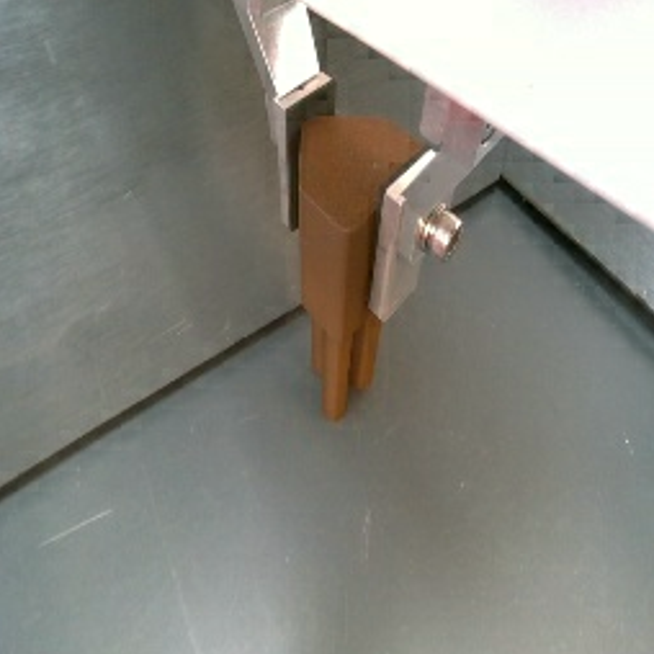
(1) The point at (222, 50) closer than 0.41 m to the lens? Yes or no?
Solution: Yes.
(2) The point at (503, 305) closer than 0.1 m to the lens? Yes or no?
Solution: No.
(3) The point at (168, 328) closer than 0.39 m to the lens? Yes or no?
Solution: Yes.
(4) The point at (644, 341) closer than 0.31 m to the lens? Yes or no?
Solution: Yes.
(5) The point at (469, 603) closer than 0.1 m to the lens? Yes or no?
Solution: No.
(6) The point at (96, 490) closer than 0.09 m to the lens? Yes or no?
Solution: No.
